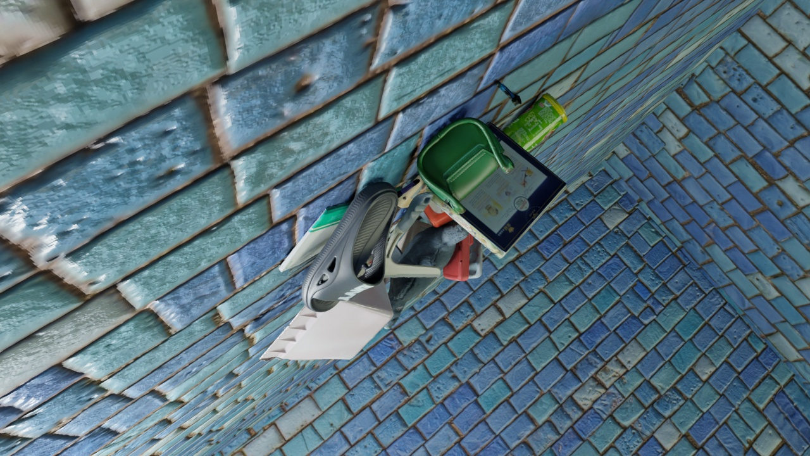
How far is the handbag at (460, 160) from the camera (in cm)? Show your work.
Opposite edges: (431, 190), (494, 134)
Real size ≈ 13.3 cm
Size in the image = √((494 − 431)² + (190 − 134)²) = 84 px
Focal length ≈ 580 px
Distance = focal length × real size / size in the image = 580 × 13.3 / 84 = 91.8 cm
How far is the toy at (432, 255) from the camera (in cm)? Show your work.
Opposite edges: (459, 225), (386, 328)
Real size ≈ 26.6 cm
Size in the image = √((459 − 386)² + (328 − 225)²) = 126 px
Distance = focal length × real size / size in the image = 580 × 26.6 / 126 = 122.4 cm
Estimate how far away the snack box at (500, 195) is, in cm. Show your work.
Opposite edges: (434, 136), (533, 222)
Real size ≈ 23.2 cm
Size in the image = √((533 − 434)² + (222 − 136)²) = 131 px
Distance = focal length × real size / size in the image = 580 × 23.2 / 131 = 102.7 cm
